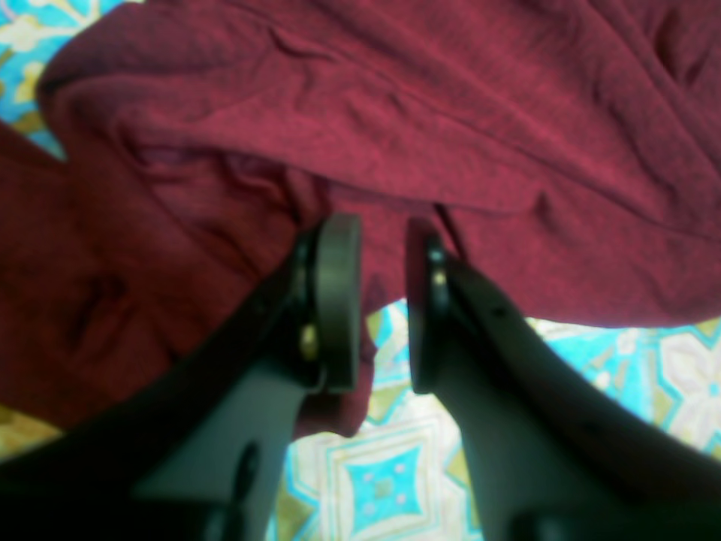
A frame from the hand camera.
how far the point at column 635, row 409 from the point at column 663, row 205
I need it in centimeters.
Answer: 10.1 centimeters.
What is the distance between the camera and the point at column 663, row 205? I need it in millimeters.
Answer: 198 millimeters.
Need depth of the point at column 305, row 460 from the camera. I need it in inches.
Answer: 6.0 inches.
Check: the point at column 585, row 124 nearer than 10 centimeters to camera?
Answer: No.
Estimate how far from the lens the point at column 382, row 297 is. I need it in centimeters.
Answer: 16.1 centimeters.
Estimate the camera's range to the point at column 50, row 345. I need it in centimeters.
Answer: 13.2 centimeters.
